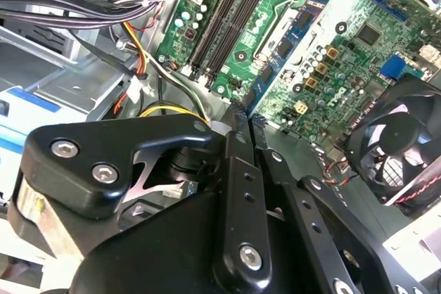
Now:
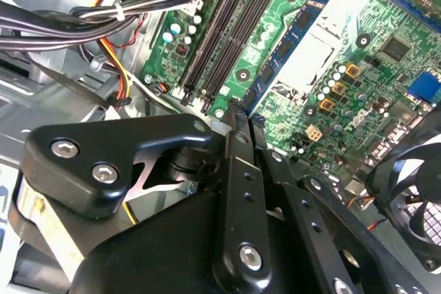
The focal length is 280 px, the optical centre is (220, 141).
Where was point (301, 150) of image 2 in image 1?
[290, 122]
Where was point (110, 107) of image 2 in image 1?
[134, 76]
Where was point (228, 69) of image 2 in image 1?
[228, 51]
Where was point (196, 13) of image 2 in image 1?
[203, 3]
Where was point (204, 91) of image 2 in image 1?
[208, 69]
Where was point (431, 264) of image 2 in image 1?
[385, 199]
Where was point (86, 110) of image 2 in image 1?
[114, 78]
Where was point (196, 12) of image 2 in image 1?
[203, 2]
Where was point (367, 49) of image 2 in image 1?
[344, 35]
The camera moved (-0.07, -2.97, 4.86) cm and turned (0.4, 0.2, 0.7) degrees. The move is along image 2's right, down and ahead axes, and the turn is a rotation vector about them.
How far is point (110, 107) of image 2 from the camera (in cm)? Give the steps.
In image 1: (134, 76)
Lens distortion: small
Corrected for the turn = (134, 76) rotated by (-0.4, -0.2, -0.7) degrees = (132, 79)
Shift in y = 79 - 107 = -28 px
Pixels from centre = 79 - 141 = -62 px
Depth = (focal length * move down - pixels from centre * move ahead) / shift = (280 * (-2.97) - (-62) * 4.86) / (-28) = (-831.6 - (-301.32)) / (-28) = -530.28 / (-28) = 18.9 cm
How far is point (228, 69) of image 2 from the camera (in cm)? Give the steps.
In image 1: (228, 51)
Lens distortion: small
Corrected for the turn = (228, 51) rotated by (-0.4, -0.2, -0.7) degrees = (226, 53)
Shift in y = 53 - 69 = -16 px
Pixels from centre = 53 - 141 = -88 px
Depth = (focal length * move down - pixels from centre * move ahead) / shift = (280 * (-2.97) - (-88) * 4.86) / (-16) = (-831.6 - (-427.68)) / (-16) = -403.92 / (-16) = 25.2 cm
